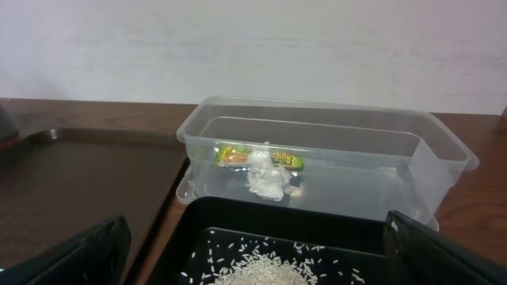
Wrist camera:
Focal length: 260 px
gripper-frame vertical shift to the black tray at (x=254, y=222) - 5 in down
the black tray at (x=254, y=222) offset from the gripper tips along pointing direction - 6 in
